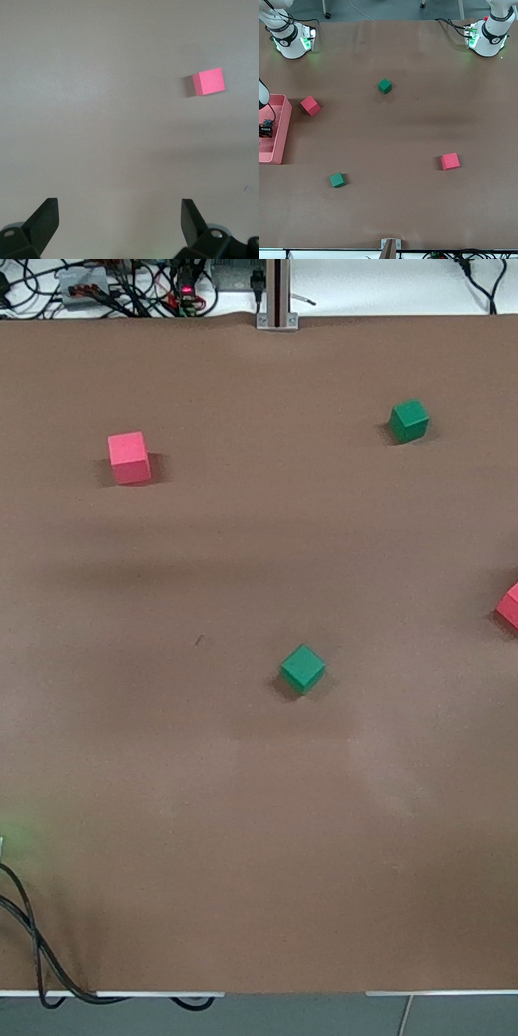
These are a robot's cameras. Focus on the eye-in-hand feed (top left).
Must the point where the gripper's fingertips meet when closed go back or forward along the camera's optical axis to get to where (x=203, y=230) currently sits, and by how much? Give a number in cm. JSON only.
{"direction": "back", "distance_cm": 5.1}

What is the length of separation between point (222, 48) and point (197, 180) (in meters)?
0.393

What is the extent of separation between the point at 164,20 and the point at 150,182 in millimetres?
472

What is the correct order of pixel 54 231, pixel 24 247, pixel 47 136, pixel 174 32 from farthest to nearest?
pixel 47 136 > pixel 174 32 > pixel 54 231 > pixel 24 247

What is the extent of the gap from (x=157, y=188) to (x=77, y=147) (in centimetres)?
27.4

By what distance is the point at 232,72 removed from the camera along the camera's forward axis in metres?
0.592

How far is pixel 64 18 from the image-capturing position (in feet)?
1.903

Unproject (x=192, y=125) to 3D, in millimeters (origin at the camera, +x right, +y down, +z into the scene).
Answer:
(187, -12, 615)

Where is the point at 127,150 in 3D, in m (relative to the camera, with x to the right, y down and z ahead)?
(-0.006, 0.062, 0.629)

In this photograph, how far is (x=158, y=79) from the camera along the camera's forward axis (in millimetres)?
599

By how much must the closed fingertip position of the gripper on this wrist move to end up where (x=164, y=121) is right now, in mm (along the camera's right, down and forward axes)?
(110, -89, 452)

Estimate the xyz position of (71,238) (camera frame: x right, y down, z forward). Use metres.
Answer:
(-0.188, 0.353, 0.674)

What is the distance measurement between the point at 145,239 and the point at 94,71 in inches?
21.65

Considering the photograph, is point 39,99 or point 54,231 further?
point 39,99

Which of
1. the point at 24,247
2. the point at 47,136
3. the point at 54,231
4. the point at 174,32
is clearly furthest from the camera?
the point at 47,136

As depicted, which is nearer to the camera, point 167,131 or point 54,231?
point 54,231

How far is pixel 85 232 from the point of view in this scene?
2.199 ft

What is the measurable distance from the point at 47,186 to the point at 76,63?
1.251 ft

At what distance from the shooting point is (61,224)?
0.668m

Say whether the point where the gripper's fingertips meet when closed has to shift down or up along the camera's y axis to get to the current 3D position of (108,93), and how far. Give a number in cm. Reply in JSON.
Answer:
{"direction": "up", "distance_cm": 16.9}

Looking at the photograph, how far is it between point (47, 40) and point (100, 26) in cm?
15.5

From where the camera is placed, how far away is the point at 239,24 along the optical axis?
574 millimetres

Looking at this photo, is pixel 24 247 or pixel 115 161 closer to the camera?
pixel 24 247

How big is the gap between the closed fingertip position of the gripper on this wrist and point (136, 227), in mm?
562

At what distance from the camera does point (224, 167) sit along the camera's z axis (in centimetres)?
63.2

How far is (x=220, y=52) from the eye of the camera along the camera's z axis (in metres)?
0.585

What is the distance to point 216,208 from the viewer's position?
65.1 centimetres
